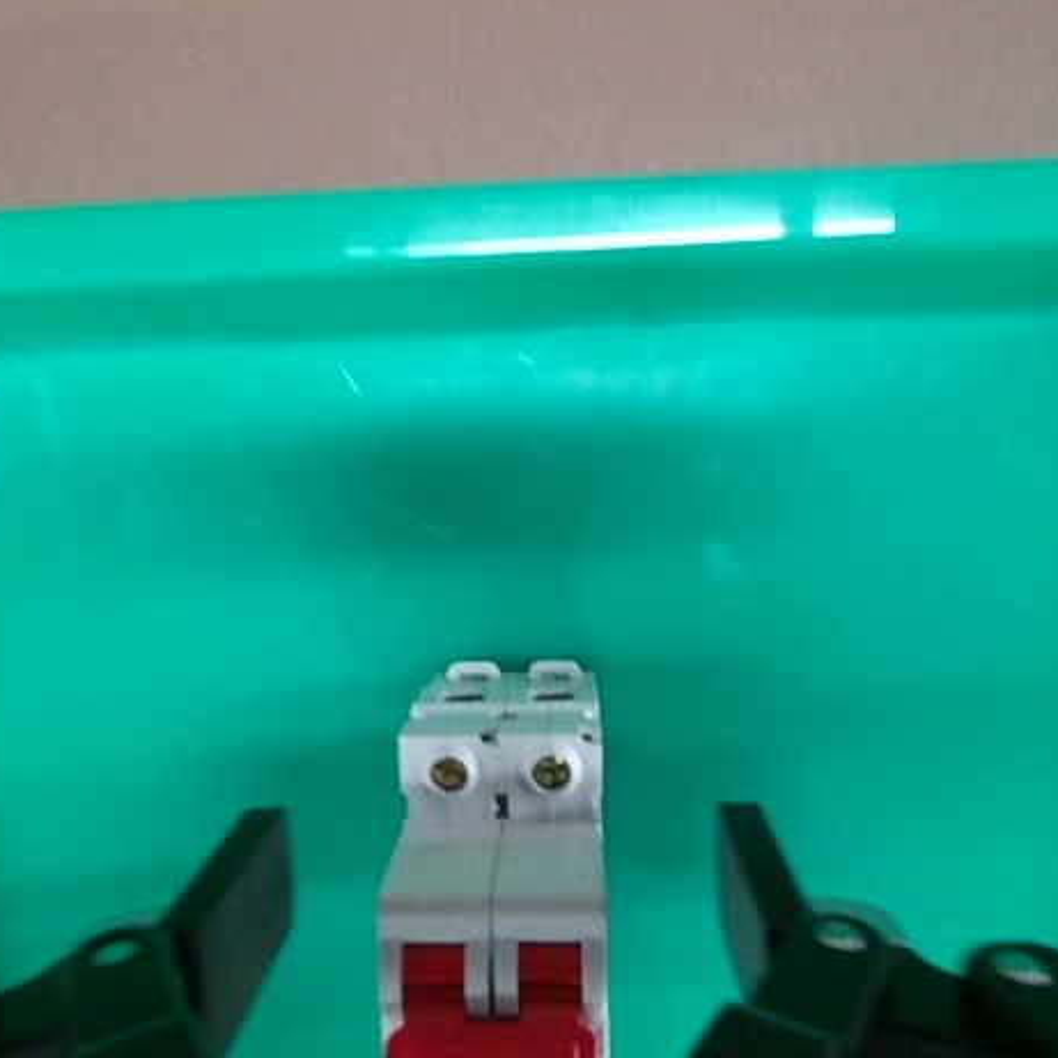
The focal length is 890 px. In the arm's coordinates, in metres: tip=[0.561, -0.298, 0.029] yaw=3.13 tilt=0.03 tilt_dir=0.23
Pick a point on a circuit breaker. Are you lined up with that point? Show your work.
Circuit breaker: pixel (503, 864)
Spot straight below the gripper: (502, 834)
Gap right in the image ≈ 0.002 m
Gap up in the image ≈ 0.005 m, ignoring height (the point only appears below the landing spot because of the viewpoint)
Image right, in the arm's axes = (cos(yaw), sin(yaw)) = (cos(3.13), sin(3.13)) = (-1.000, 0.012)
Image up, in the arm's axes = (-sin(yaw), cos(yaw)) = (-0.012, -1.000)
Move = gap right × image right + gap up × image up = 0.002 × (-1.000, 0.012) + 0.005 × (-0.012, -1.000) = (-0.002, -0.005) m
Goal = tip + move = (0.561, -0.298) + (-0.002, -0.005) = (0.559, -0.303) m
Length of the move = √((-0.002)² + (-0.005)²) = 0.005 m
Lined up (within 0.02 m)? 0.005 < 0.02, so yes
